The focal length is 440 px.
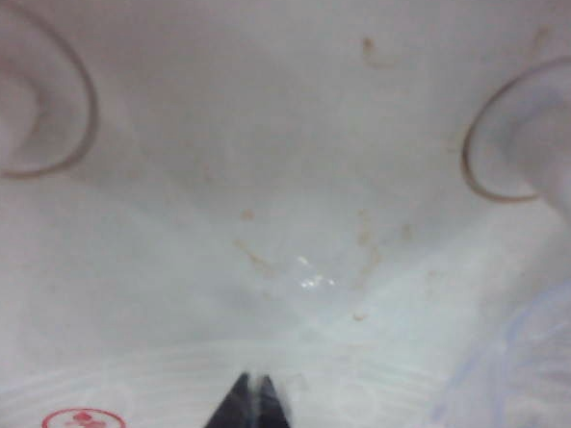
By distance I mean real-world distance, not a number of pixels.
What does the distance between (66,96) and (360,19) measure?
0.162ft

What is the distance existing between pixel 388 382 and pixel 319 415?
0.093 ft

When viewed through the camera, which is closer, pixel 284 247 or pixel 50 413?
pixel 284 247

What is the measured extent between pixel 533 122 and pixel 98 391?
13.2 cm

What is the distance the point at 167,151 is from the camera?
3.19 inches

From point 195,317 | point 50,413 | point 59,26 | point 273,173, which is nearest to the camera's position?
point 59,26

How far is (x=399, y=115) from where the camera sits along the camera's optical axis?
82 mm

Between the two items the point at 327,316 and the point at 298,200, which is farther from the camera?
the point at 327,316

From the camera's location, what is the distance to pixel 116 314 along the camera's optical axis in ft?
0.355

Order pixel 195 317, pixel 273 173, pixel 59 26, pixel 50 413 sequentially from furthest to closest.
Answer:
pixel 50 413 → pixel 195 317 → pixel 273 173 → pixel 59 26

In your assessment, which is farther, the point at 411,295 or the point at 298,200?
the point at 411,295

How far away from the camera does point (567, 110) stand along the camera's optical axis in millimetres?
82

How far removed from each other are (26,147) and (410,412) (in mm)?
149

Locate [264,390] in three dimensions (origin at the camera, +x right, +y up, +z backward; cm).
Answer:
(-0.4, -3.6, -9.0)

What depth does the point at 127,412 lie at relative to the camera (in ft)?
0.454

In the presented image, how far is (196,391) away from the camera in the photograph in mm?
135

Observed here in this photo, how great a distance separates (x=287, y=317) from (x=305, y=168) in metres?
0.048

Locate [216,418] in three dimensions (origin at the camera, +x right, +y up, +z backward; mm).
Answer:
(-13, -38, -81)

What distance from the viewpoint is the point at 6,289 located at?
9.8 cm

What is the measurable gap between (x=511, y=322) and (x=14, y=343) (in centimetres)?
13.6

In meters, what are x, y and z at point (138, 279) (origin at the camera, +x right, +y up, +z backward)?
(-0.034, -0.015, -0.101)

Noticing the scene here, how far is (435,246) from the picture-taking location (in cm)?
10.6

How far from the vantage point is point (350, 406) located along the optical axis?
15.3 cm
